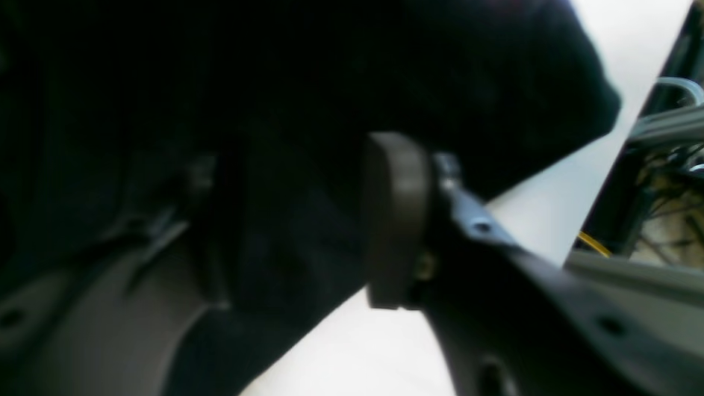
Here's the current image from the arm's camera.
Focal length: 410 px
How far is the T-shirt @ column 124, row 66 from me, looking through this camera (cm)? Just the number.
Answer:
16.1
